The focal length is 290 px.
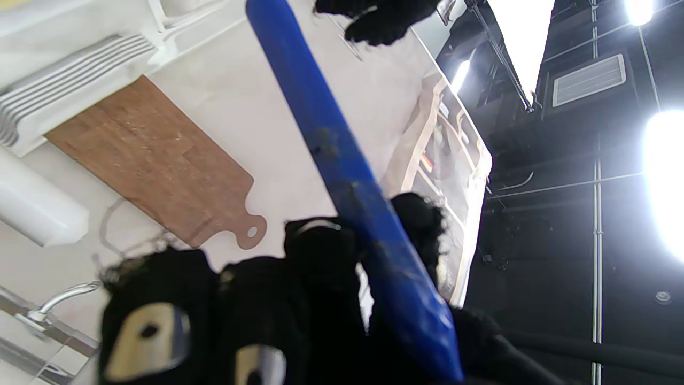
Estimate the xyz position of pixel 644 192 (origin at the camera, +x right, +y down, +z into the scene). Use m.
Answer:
(2.561, -0.044, 2.348)

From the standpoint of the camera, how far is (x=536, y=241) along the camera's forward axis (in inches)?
116.34

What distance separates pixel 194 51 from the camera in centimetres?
53.5

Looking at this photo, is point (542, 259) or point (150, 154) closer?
point (150, 154)

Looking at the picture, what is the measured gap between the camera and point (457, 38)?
197.01 inches

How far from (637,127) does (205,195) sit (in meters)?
3.706

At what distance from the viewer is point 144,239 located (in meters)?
0.421

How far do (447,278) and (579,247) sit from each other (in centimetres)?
257.5

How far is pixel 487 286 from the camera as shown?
121.65 inches

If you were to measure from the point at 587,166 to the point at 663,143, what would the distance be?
871 millimetres

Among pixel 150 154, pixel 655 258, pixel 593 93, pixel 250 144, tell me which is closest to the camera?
pixel 150 154

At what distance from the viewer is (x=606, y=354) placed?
1437mm

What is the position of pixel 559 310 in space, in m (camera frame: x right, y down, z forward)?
(1.934, 0.967, 2.461)

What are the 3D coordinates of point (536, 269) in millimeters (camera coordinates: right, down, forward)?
(1987, 705, 2825)

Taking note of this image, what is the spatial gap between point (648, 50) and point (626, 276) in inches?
94.21

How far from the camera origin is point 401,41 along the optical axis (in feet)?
3.554

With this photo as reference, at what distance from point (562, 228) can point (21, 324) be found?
3573 mm

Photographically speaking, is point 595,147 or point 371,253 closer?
point 371,253

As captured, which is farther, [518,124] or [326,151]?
[518,124]

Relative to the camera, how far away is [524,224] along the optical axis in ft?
10.354

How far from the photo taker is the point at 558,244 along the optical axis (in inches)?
109.18

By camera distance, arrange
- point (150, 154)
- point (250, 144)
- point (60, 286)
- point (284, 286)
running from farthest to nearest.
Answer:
point (250, 144) > point (150, 154) > point (60, 286) > point (284, 286)

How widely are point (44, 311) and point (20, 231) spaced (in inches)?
3.98
